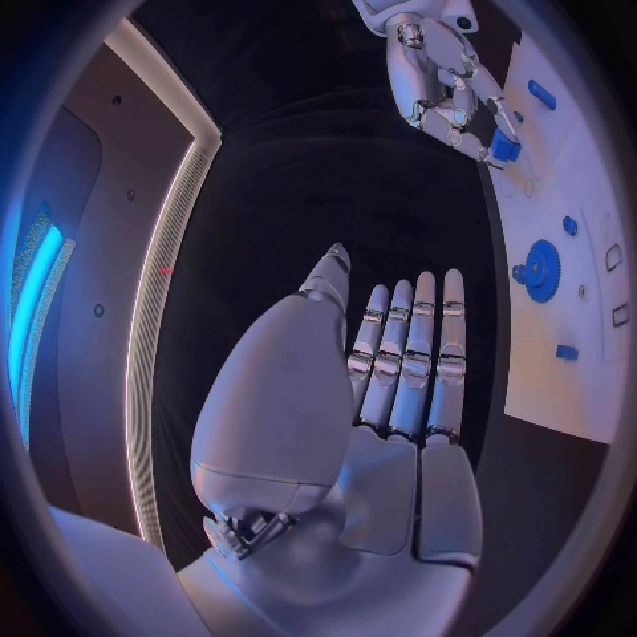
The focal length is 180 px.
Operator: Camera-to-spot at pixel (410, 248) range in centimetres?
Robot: 52.2
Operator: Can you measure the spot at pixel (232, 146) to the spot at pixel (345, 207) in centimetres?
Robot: 124.0
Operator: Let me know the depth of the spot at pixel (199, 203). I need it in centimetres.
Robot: 106.1
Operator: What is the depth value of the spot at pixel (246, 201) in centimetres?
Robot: 84.5
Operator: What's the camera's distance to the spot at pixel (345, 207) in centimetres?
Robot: 62.7
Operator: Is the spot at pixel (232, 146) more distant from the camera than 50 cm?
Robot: Yes
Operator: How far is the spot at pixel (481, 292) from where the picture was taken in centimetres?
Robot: 43.2
